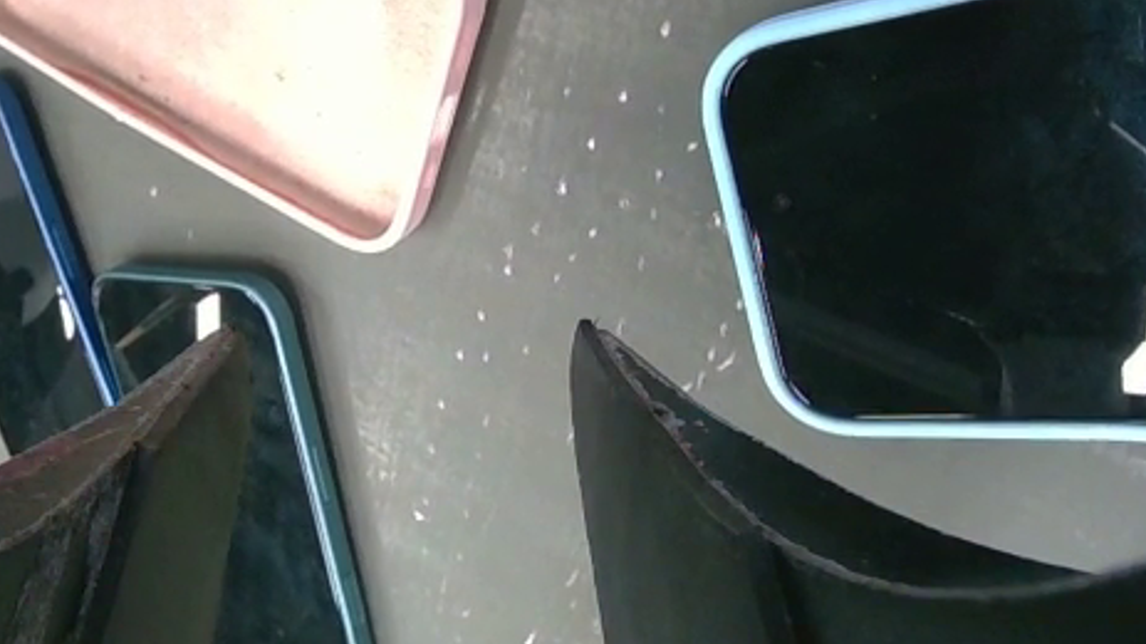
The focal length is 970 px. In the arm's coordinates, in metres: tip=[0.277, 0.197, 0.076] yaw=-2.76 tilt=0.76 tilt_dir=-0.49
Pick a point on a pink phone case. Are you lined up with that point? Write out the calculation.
Pink phone case: pixel (273, 16)
Spot straight below the gripper: (574, 233)
Error right in the image ≈ -0.075 m
Error up in the image ≈ 0.039 m
Image right, in the arm's axes = (cos(yaw), sin(yaw)) = (cos(-2.76), sin(-2.76)) = (-0.928, -0.372)
Image up, in the arm's axes = (-sin(yaw), cos(yaw)) = (0.372, -0.928)
Move = error right · image right + error up · image up = -0.075 · (-0.928, -0.372) + 0.039 · (0.372, -0.928) = (0.084, -0.008) m
Target = tip + move = (0.277, 0.197) + (0.084, -0.008) = (0.361, 0.189) m
Distance to move = √(0.084² + (-0.008)²) = 0.084 m
Lined up (within 0.02 m)? 0.084 ≥ 0.02, so no
